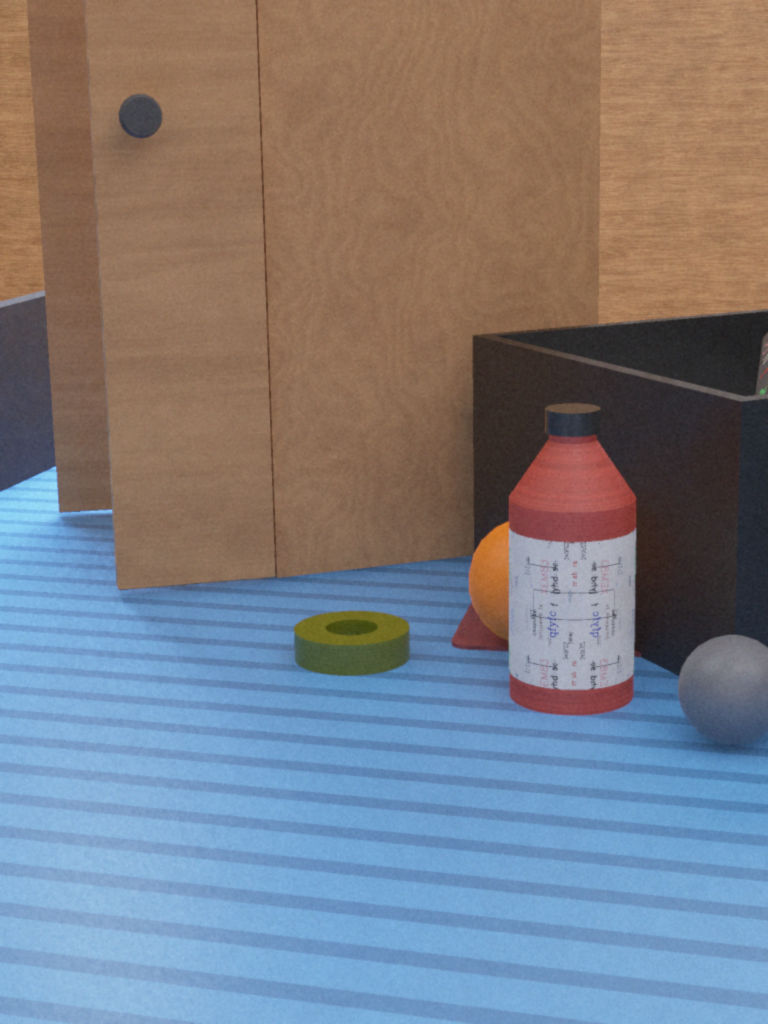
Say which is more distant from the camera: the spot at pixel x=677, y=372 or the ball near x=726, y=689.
the spot at pixel x=677, y=372

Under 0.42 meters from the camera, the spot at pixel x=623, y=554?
no

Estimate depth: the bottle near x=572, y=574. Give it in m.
around 0.97 meters

